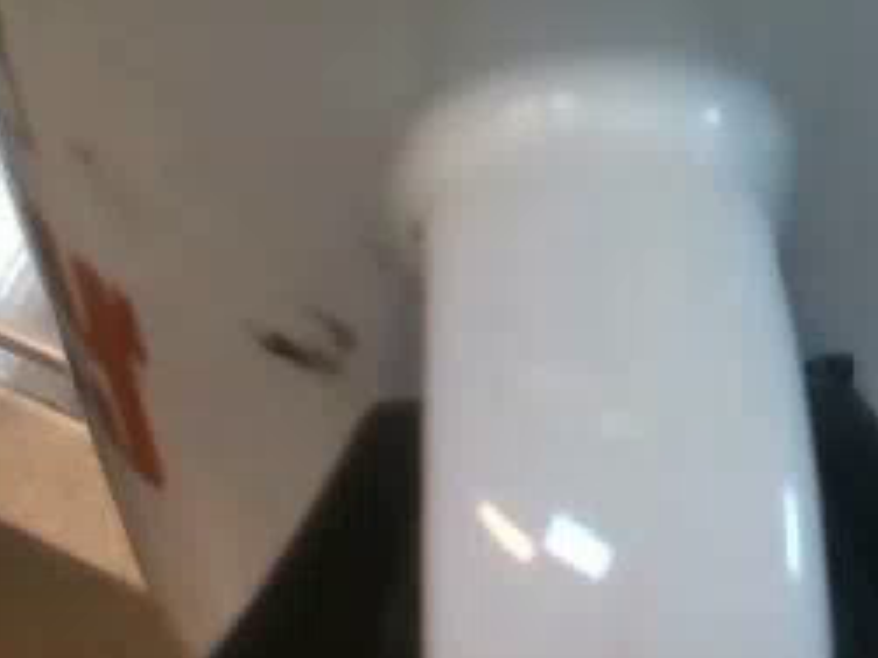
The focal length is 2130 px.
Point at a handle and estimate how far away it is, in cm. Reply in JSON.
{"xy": [627, 635], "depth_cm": 8.0}
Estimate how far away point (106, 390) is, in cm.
13.9
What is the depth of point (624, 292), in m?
0.092
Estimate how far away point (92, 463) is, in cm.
20.0
